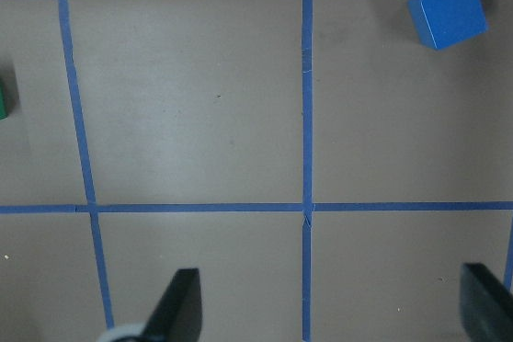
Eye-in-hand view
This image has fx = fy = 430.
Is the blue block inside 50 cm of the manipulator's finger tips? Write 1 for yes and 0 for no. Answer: 1
